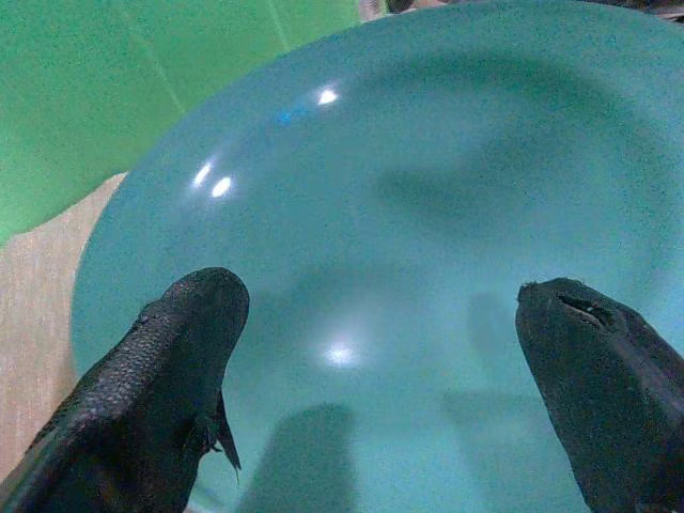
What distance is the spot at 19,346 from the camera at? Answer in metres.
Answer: 0.205
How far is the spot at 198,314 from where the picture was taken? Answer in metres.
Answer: 0.076
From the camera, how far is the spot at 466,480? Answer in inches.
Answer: 3.7
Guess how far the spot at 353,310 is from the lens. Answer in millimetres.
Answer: 137
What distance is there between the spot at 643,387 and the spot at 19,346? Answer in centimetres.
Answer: 24.5
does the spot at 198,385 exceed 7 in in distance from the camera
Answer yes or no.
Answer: No.
